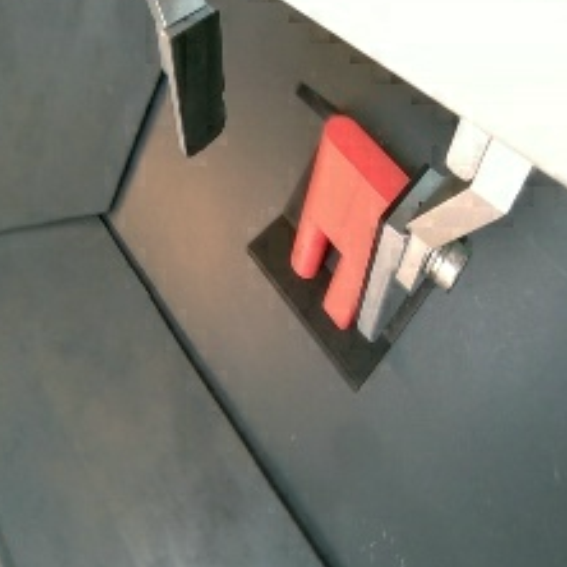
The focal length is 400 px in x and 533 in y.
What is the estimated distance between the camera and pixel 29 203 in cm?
42.1

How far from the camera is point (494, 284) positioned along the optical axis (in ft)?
0.907

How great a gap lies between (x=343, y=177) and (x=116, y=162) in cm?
28.2

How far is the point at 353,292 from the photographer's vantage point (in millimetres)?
271

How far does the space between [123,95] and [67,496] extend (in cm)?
28.9

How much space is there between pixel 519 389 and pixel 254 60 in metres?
0.280

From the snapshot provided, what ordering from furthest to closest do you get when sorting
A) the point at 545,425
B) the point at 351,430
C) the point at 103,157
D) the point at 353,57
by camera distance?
the point at 103,157, the point at 351,430, the point at 353,57, the point at 545,425

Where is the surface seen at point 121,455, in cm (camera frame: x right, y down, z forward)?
(-14.9, 11.9, 35.6)

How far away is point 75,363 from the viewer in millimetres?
382

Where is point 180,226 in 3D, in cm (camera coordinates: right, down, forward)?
(-10.4, -4.3, 39.7)

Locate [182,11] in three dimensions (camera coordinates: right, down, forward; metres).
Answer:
(-0.035, -0.071, 0.136)

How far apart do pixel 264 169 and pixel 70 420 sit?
0.253 meters

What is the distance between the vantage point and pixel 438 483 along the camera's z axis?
0.994ft

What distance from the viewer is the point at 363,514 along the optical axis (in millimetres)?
331

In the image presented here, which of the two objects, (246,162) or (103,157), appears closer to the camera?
(246,162)

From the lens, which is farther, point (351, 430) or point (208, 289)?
point (208, 289)

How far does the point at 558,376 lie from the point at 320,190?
0.582 feet

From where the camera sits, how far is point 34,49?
36.1cm

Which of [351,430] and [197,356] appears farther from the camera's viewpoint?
[197,356]

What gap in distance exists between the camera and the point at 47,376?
37.6 cm

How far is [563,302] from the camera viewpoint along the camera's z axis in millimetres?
260

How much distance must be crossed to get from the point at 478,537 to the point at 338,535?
0.110 meters

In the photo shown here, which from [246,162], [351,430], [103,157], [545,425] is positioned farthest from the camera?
[103,157]
